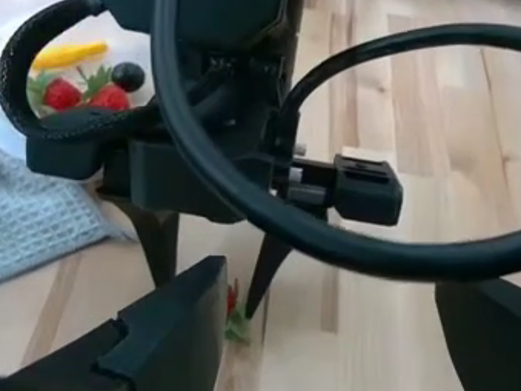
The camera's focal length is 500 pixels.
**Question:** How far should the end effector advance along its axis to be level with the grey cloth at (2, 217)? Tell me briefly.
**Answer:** Close to 20.5 cm.

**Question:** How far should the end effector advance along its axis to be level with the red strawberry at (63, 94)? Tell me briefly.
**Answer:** Close to 30.6 cm.

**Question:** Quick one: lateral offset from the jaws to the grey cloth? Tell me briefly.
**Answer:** I'd say 20.1 cm to the left.

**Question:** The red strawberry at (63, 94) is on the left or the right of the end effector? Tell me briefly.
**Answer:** Left, that's it.

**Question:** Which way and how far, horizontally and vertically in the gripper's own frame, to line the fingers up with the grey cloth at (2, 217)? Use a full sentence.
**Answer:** Move the gripper 20.1 cm to the left and 7.1 cm down.

